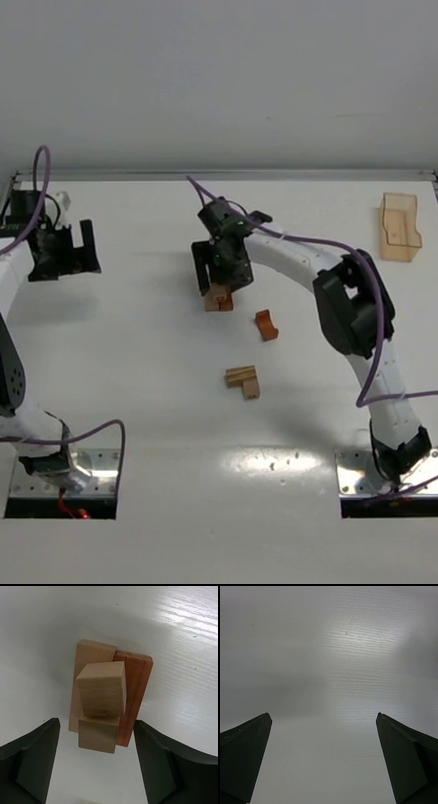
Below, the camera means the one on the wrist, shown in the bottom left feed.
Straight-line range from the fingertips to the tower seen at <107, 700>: 4 cm.
